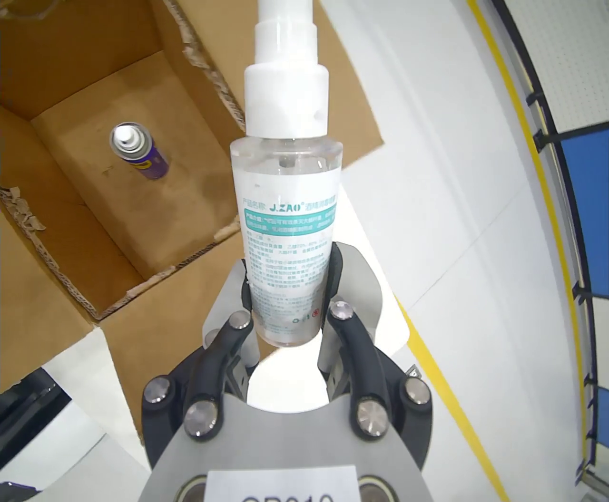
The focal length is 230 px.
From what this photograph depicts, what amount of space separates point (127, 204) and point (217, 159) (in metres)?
0.149

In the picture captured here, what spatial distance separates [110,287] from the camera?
26.3cm

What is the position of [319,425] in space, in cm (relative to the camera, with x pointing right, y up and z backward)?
(0.4, -4.3, -5.5)

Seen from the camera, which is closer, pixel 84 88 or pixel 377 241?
pixel 84 88

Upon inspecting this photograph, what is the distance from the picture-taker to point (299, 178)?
0.074 meters

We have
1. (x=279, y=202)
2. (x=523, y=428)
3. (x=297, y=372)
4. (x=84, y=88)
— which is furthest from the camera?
(x=523, y=428)

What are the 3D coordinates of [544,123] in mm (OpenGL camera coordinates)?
(1683, 878, -1453)

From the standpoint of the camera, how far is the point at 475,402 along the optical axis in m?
1.520

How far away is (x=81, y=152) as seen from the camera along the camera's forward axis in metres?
0.309

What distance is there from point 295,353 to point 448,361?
4.628 feet

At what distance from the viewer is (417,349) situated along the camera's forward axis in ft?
4.307

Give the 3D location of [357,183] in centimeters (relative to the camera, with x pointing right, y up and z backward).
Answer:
(27.2, 31.7, -112.6)

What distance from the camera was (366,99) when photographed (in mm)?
244

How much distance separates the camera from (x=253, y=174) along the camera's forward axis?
76mm

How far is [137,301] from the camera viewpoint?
0.219 metres

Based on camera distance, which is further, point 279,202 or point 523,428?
point 523,428

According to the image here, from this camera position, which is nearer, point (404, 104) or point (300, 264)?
point (300, 264)

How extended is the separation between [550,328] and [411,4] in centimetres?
253.3

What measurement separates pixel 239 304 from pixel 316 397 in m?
0.464

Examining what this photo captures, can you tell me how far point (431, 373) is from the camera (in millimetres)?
1361

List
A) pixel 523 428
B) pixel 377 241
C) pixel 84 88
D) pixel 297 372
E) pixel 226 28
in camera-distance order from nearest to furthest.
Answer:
pixel 226 28 < pixel 84 88 < pixel 297 372 < pixel 377 241 < pixel 523 428

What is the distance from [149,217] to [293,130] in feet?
1.169

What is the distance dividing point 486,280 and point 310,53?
6.098 feet
